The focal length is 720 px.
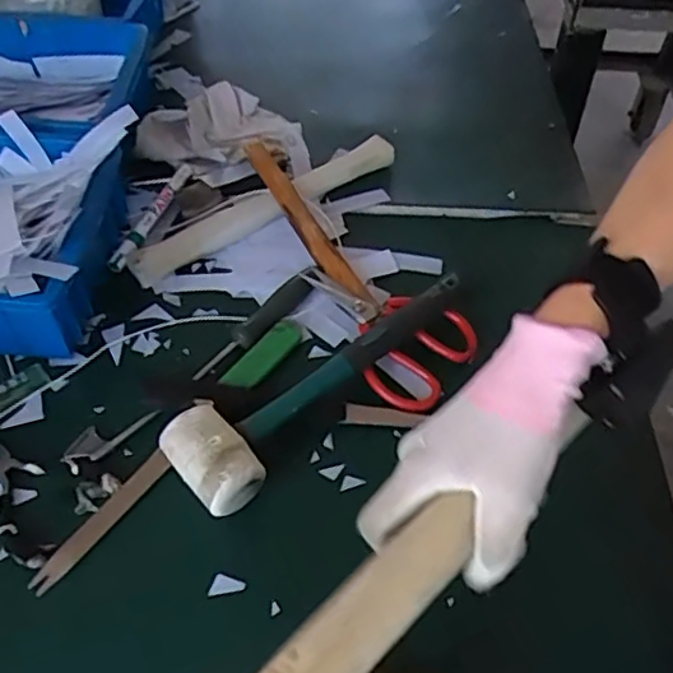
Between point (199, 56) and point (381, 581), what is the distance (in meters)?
0.827

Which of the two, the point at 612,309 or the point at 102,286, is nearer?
the point at 612,309

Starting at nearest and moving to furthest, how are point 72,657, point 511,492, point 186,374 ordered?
point 511,492
point 72,657
point 186,374

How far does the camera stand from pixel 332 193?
72.9cm

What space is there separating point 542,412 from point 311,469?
0.222 metres

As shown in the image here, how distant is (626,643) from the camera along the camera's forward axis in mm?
524

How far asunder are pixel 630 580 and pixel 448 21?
31.07 inches

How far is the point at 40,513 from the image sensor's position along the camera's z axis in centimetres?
49.9

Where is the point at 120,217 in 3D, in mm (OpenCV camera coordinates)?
(-204, -113, 679)

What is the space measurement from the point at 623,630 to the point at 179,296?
0.444 metres

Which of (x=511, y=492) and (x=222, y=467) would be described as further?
(x=222, y=467)

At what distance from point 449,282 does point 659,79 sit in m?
1.779

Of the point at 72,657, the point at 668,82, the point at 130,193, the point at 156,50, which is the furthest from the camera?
the point at 668,82

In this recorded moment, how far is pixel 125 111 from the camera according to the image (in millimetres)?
633

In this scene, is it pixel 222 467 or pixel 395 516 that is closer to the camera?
pixel 395 516

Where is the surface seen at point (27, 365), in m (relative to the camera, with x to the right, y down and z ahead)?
(-0.249, 0.023, 0.579)

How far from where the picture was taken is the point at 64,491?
1.678 feet

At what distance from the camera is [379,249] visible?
683 mm

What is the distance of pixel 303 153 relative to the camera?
0.762 m

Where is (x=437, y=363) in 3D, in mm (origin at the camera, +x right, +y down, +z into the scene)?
(83, 23, 591)

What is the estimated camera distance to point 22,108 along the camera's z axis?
0.684 metres

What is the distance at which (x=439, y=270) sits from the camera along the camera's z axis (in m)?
0.668

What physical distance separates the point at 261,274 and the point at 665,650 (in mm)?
437
